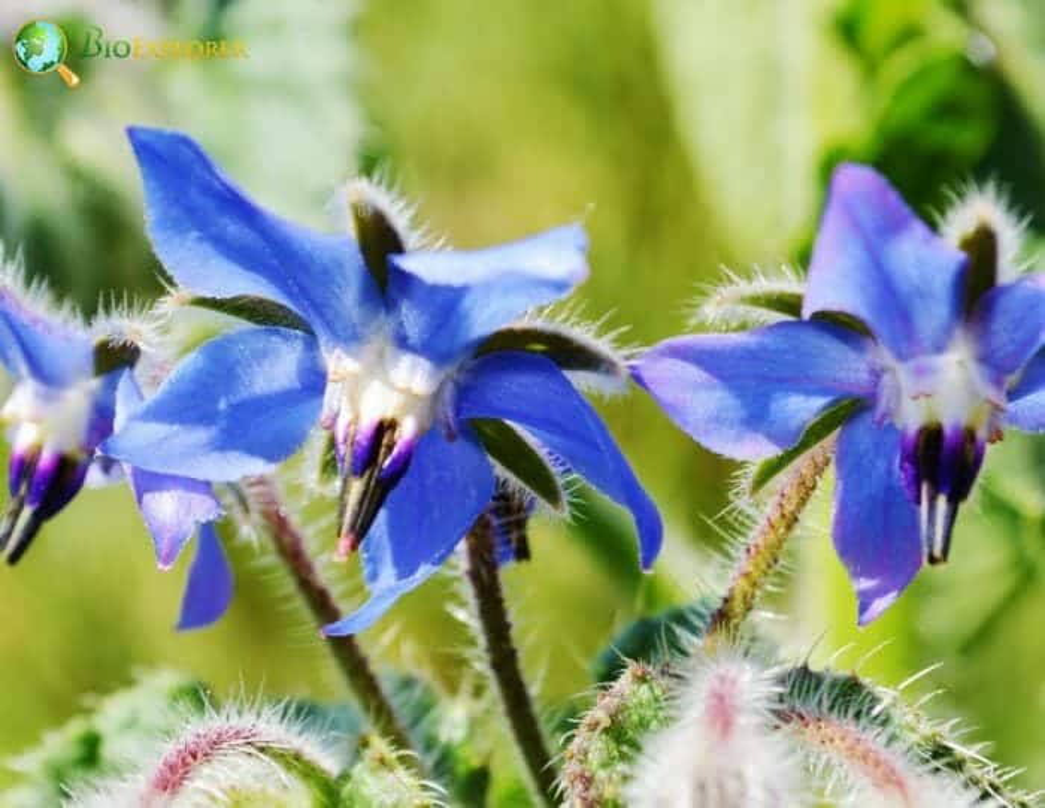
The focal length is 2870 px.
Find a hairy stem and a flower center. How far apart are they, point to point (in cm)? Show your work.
Hairy stem: pixel (508, 660), depth ≈ 14.1 cm
Flower center: pixel (939, 433), depth ≈ 12.7 cm
Offset across the image ≈ 2.2 cm
Depth offset = 14.1 - 12.7 = 1.4 cm
Distance = sqrt(offset across the image^2 + depth offset^2) = sqrt(2.2^2 + 1.4^2) = 2.6 cm
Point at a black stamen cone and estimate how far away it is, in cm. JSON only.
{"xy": [365, 492], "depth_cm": 12.6}
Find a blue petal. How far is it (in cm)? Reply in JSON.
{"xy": [248, 244], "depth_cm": 12.8}
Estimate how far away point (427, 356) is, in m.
0.130
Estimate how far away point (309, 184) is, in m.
0.205
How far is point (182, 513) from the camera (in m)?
0.130
